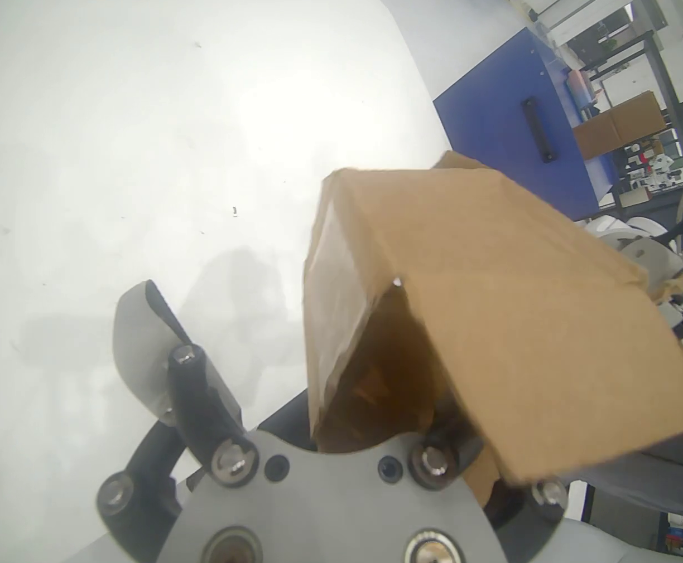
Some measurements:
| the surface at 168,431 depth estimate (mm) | 81 |
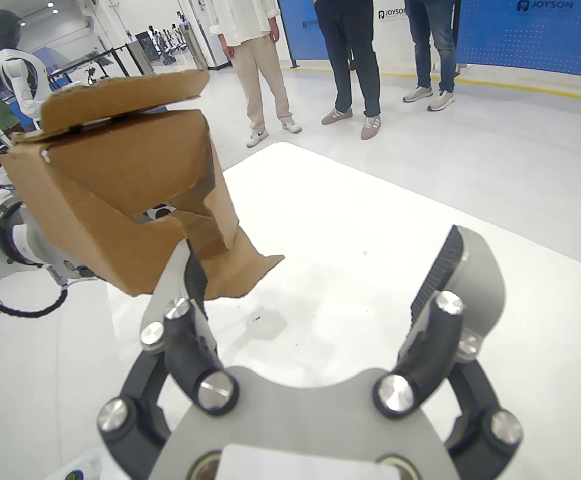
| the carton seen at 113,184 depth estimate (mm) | 113 |
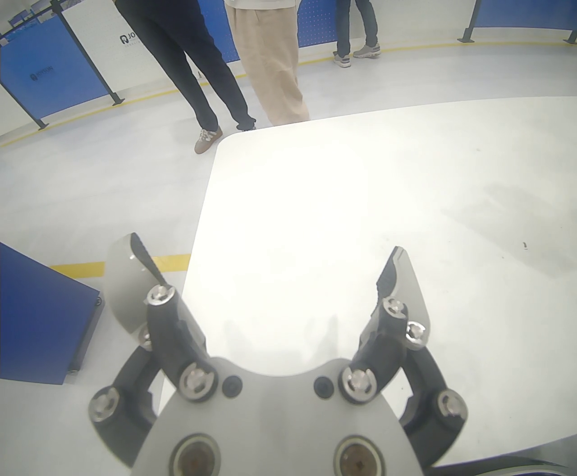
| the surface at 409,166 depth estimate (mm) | 381 |
